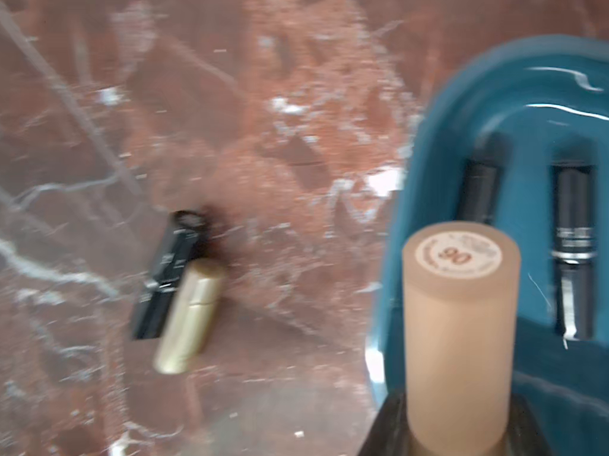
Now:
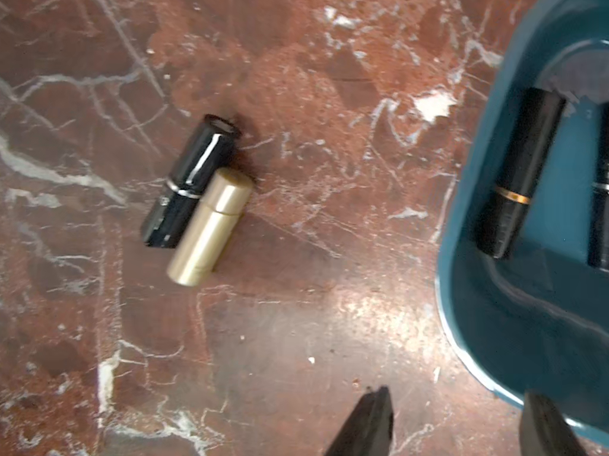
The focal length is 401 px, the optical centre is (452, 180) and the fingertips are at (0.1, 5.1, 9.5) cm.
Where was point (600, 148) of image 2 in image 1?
[552, 214]
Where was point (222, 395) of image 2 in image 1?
out of view
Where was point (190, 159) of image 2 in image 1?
[162, 256]
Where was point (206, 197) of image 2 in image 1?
[181, 290]
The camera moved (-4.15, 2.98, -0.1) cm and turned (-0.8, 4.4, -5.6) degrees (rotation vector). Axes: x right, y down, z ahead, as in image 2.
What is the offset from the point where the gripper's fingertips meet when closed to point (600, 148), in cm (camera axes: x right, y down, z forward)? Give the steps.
Same point in image 1: (552, 214)
Lens distortion: small
Corrected for the turn = (552, 214) rotated by (0.8, -4.4, 5.6) degrees = (516, 216)
Shift in x = 516 - 600 = -84 px
Pixels from centre = 516 - 452 = 64 px
Depth = (focal length × move right - pixels from centre × move ahead) / shift = (401 × (-4.15) - 64 × (-0.1)) / (-84) = (-1664.15 - (-6.4)) / (-84) = -1657.75 / (-84) = 19.7 cm
Right of the camera = (x - centre x) × depth / focal length = (600 - 452) × 19.7 / 401 = 7.3 cm
Down from the camera = (y - centre y) × depth / focal length = (148 - 180) × 19.7 / 401 = -1.6 cm
Offset = (right, down, depth) - fingertips = (7.3, -1.6, 19.7) - (0.1, 5.1, 9.5) = (7.2, -6.7, 10.2) cm
Between the fingers? no
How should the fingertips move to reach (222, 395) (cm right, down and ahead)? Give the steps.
Same point in image 1: out of view, so can't triangulate
Depth ≈ 24.9 cm
Right of the camera ≈ -14.3 cm
Down from the camera ≈ 12.5 cm
Offset = (right, down, depth) - fingertips = (-14.3, 12.5, 24.9) - (0.1, 5.1, 9.5) = (-14.4, 7.4, 15.4) cm
Between the fingers? no
